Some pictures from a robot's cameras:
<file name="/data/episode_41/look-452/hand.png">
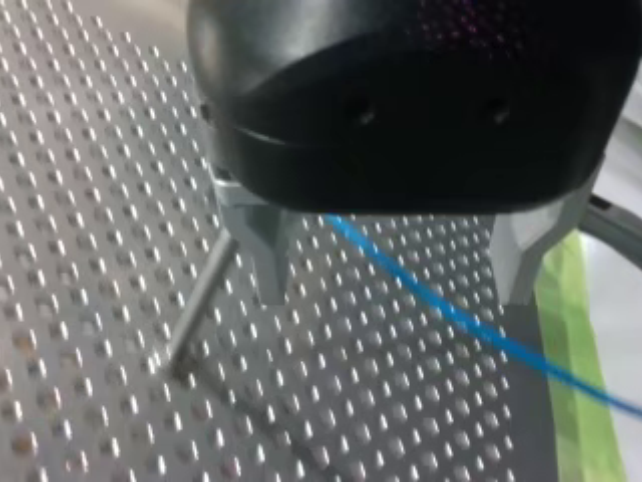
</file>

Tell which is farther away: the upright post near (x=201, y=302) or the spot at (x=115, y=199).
the spot at (x=115, y=199)
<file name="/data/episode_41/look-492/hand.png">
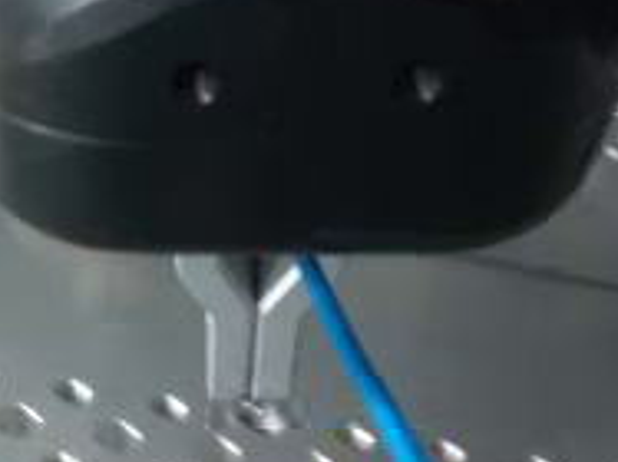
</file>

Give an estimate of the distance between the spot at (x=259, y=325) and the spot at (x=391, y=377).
about 0.088 m
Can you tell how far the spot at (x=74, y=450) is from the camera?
about 0.187 m
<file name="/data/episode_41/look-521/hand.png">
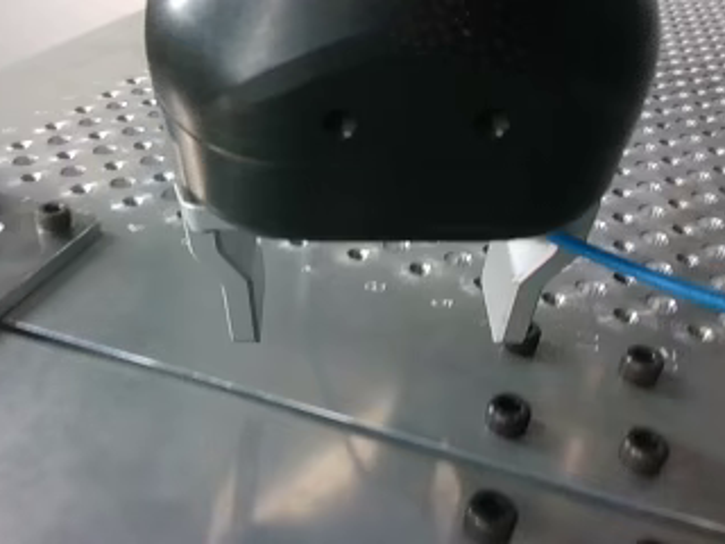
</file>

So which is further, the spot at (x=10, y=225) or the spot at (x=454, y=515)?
the spot at (x=10, y=225)
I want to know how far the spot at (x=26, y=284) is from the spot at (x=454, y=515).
about 0.126 m
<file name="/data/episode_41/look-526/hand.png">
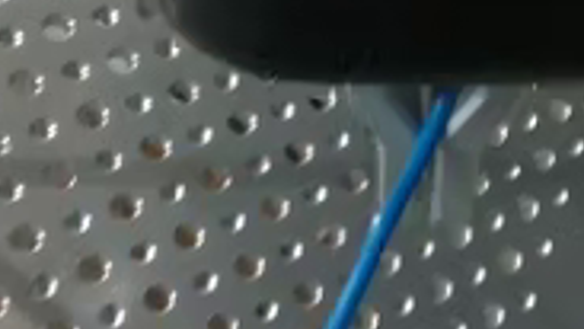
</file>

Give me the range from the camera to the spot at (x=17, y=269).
about 0.270 m
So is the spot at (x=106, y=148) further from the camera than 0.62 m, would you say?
no
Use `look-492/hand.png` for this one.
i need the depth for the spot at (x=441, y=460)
about 0.213 m
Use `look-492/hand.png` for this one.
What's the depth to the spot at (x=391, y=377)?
about 0.230 m
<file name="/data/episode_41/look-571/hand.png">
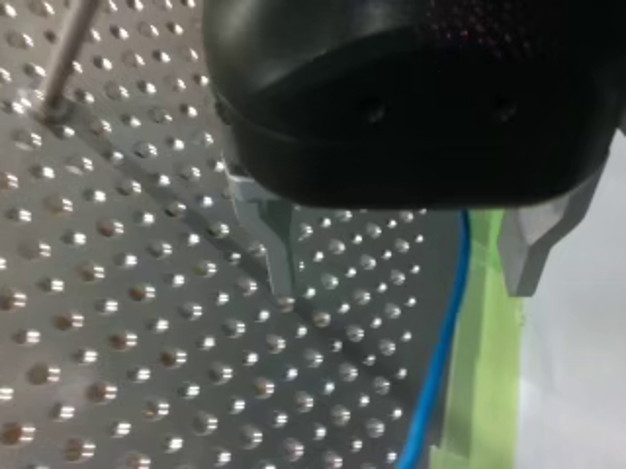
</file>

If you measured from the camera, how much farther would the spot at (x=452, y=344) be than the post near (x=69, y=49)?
about 0.100 m
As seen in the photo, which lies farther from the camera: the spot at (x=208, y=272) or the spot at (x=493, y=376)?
the spot at (x=493, y=376)
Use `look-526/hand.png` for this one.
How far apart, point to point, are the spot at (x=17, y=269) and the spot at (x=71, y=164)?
about 0.033 m
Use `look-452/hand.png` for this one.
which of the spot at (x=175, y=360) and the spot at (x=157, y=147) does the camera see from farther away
the spot at (x=157, y=147)
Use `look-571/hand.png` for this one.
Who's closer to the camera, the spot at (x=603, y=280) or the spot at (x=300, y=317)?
the spot at (x=300, y=317)
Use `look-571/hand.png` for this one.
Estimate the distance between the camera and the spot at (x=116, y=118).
about 0.259 m
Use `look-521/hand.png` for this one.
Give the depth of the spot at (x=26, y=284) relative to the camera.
about 0.182 m
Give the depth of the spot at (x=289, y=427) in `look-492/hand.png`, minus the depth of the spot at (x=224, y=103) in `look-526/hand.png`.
-0.090 m
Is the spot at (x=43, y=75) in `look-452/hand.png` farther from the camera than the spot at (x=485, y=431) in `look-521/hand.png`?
yes
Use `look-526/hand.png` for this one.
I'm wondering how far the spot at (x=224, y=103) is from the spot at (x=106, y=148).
about 0.038 m
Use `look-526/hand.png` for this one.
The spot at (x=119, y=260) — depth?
about 0.278 m
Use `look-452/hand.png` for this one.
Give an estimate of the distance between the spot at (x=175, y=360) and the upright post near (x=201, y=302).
about 0.045 m
